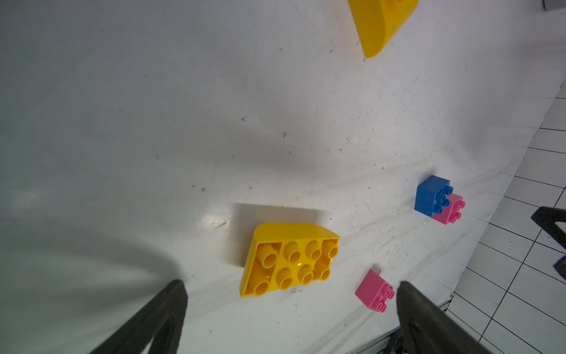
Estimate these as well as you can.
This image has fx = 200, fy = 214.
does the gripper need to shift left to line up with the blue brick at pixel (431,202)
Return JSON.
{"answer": false}

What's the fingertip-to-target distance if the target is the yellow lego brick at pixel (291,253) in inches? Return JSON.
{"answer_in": 1}

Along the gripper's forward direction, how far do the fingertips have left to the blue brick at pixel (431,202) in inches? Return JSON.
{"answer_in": 5}

